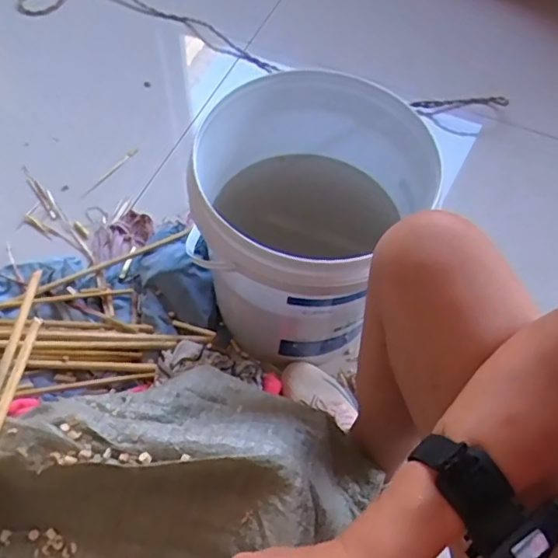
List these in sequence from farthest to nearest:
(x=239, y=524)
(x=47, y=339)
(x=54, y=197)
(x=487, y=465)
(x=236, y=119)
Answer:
(x=54, y=197) → (x=47, y=339) → (x=236, y=119) → (x=239, y=524) → (x=487, y=465)

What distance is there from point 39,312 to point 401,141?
61.5 centimetres

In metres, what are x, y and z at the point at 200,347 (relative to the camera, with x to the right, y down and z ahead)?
(-0.115, 0.101, 0.811)

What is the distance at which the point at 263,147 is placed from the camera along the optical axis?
80.2 centimetres

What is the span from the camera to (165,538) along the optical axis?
0.52m

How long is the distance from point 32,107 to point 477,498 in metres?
1.14

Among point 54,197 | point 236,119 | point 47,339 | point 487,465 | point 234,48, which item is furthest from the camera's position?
point 234,48

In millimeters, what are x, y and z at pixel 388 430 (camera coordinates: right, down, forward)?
(116, 161, 584)

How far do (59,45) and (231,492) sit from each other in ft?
3.79

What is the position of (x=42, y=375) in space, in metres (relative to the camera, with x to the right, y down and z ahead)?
(-0.354, 0.145, 0.826)

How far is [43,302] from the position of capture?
0.88 m

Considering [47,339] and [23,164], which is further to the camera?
[23,164]

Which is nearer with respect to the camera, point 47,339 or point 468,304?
point 468,304

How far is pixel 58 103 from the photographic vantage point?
1.15 metres

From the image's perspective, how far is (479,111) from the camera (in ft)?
4.21

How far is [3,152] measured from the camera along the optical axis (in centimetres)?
106.6

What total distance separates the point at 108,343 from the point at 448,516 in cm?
63.0

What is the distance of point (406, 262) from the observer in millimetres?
417

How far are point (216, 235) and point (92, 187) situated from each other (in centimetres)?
52.8

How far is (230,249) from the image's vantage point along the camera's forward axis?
59.9 cm

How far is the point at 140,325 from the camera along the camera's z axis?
0.85 m

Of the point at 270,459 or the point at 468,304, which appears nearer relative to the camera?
the point at 468,304

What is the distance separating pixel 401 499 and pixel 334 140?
0.55 meters
